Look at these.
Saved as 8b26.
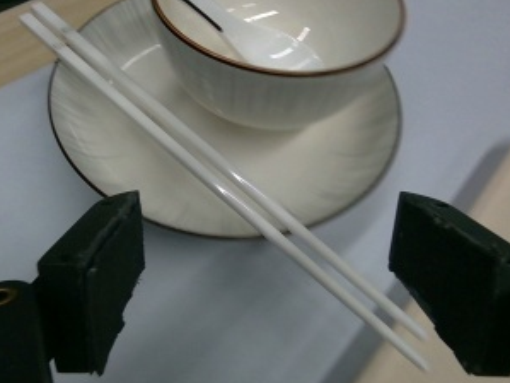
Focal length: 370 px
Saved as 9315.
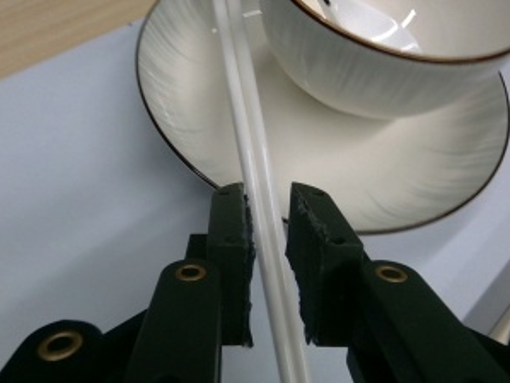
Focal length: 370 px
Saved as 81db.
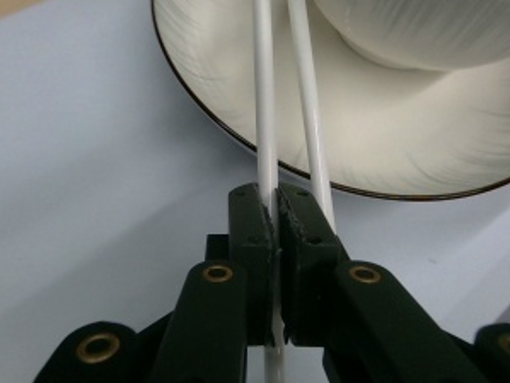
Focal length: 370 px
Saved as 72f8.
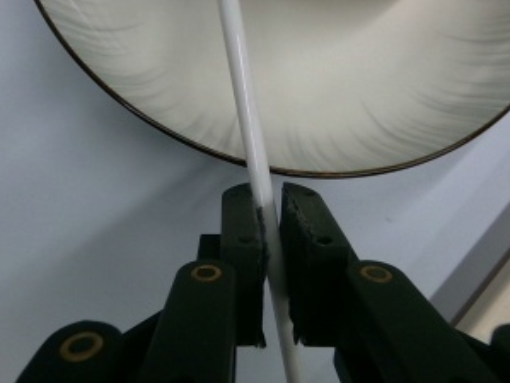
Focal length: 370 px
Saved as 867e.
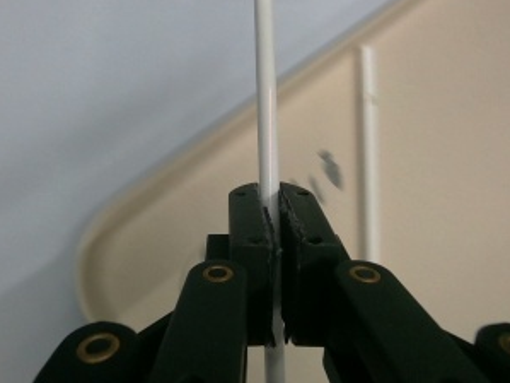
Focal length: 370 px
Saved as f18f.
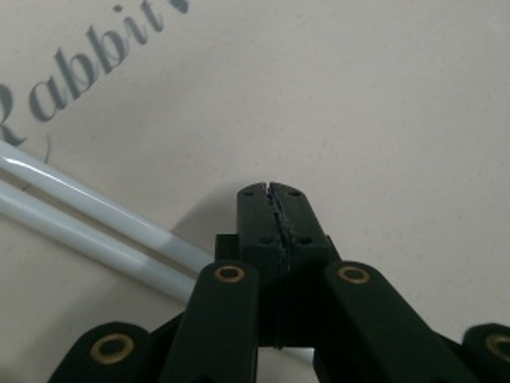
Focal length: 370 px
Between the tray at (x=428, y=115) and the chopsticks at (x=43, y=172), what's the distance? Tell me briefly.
About 14.0 cm.
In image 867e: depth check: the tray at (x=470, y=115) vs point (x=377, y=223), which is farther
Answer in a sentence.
It would be the tray at (x=470, y=115).
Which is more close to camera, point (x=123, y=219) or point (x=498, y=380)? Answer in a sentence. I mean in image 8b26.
Point (x=123, y=219) is the nearer one.
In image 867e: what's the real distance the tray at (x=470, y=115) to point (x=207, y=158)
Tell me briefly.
15.8 cm or so.
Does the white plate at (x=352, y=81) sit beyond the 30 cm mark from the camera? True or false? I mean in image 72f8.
False
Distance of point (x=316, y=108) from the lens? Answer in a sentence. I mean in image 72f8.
The camera is 13.5 cm from point (x=316, y=108).
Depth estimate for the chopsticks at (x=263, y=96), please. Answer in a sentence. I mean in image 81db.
Its depth is about 11.5 cm.
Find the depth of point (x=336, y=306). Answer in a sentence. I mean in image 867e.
Its depth is about 6.8 cm.
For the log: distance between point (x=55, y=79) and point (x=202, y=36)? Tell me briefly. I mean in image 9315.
Looks like 8.2 cm.
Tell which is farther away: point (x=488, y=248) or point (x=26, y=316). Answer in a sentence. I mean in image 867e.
The farther one is point (x=488, y=248).
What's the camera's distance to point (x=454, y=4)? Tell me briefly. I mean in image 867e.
Approximately 25.0 cm.
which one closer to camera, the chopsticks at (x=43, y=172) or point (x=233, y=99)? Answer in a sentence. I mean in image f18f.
The chopsticks at (x=43, y=172) are in front.
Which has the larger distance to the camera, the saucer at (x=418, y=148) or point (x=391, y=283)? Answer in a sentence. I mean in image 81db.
The farther one is the saucer at (x=418, y=148).
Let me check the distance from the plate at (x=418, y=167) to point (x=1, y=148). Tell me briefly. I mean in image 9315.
20.6 cm
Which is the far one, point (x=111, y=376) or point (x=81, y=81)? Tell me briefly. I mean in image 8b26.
Point (x=81, y=81), by depth.
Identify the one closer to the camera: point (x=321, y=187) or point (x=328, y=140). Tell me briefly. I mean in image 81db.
Point (x=321, y=187), it seems.
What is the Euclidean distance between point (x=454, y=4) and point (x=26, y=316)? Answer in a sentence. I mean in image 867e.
It comes to 30.3 cm.
